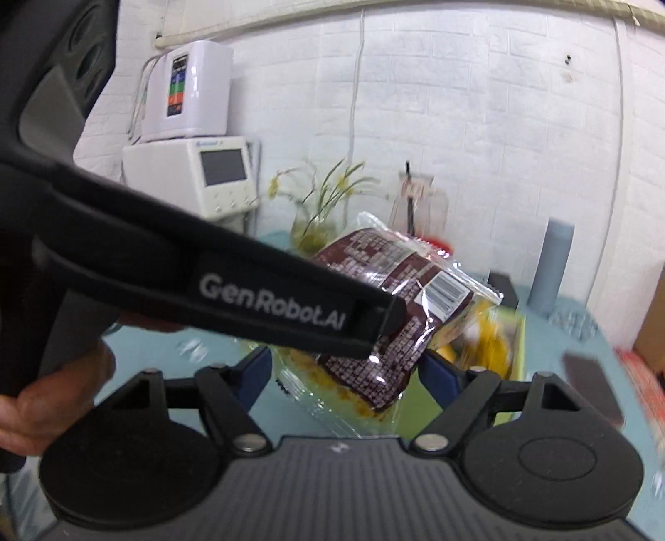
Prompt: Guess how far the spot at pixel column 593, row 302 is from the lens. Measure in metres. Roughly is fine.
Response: 0.58

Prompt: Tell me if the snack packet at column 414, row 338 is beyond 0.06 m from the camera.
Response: Yes.

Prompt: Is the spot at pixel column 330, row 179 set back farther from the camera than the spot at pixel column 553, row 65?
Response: Yes.

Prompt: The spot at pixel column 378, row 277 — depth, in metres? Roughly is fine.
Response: 0.14

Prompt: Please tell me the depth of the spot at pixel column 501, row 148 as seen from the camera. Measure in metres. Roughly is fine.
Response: 0.59

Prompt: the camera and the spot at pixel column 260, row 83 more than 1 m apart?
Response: No.

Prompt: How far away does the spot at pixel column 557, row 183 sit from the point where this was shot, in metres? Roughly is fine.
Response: 0.55

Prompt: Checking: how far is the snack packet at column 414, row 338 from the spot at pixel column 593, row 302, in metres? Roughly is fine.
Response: 0.75

